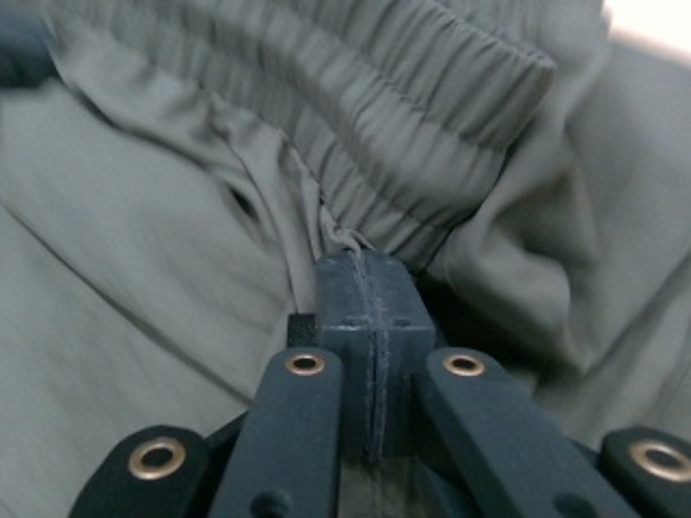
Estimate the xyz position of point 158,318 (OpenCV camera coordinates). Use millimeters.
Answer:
(-49, 16, 121)

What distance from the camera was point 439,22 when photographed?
9.5cm

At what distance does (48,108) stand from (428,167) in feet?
0.452

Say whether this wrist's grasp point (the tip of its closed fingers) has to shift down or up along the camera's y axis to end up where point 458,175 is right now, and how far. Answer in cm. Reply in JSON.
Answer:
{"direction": "up", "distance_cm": 2.6}

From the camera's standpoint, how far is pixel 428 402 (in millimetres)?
69

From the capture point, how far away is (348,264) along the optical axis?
104 mm

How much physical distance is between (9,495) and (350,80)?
14.5cm

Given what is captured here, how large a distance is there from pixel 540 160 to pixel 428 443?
0.069 m

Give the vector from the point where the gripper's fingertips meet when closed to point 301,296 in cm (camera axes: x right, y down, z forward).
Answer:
(-1.2, 0.3, 0.4)

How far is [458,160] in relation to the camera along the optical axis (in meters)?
0.113

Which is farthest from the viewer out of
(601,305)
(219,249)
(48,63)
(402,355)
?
(48,63)

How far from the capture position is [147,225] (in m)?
0.134

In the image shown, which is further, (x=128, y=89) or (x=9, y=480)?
(x=128, y=89)

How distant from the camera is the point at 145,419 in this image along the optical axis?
0.362 feet

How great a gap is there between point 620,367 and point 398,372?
5.6 cm

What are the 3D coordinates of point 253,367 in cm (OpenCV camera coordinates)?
(-2.3, 2.7, 11.5)

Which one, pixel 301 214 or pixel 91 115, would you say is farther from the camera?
pixel 91 115

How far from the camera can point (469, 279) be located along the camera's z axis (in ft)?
0.325

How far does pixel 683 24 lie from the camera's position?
0.658 feet

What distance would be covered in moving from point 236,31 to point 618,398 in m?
0.135

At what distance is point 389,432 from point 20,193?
0.149 metres

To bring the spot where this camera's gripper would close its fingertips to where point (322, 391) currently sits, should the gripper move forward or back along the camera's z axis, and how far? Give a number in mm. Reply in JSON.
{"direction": "back", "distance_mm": 49}

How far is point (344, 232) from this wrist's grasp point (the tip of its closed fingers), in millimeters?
18

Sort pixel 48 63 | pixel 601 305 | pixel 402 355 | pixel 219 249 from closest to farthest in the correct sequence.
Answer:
pixel 402 355
pixel 601 305
pixel 219 249
pixel 48 63

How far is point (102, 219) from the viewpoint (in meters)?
0.137

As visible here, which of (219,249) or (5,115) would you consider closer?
(219,249)

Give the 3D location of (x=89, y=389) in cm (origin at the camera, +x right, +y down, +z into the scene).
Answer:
(-7.1, 3.6, 12.5)
